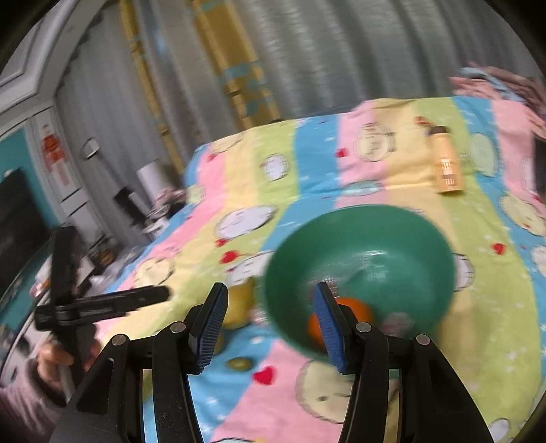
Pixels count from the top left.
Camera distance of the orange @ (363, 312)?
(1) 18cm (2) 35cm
(1)
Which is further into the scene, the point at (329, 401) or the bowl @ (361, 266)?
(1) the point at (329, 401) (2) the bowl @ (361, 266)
(2)
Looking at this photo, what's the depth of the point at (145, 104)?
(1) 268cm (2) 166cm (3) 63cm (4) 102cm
(4)
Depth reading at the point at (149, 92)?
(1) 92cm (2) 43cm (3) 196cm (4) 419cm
(1)
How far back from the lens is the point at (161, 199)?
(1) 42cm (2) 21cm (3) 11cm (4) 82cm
(4)
